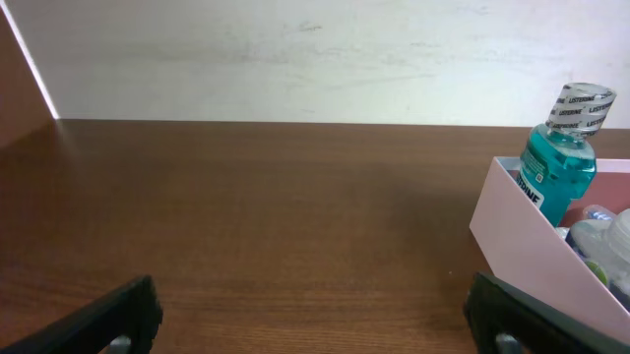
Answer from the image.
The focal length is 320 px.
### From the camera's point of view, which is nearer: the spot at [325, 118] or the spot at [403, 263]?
The spot at [403, 263]

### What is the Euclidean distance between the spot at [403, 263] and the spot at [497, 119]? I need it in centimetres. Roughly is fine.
Approximately 42 cm

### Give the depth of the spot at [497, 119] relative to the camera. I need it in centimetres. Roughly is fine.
Approximately 60 cm

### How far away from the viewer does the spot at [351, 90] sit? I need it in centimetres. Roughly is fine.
Approximately 58 cm

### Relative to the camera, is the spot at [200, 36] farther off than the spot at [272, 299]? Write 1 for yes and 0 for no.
1

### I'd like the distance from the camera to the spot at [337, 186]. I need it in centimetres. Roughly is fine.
Approximately 44 cm

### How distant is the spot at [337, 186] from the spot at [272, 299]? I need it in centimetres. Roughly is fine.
Approximately 19 cm

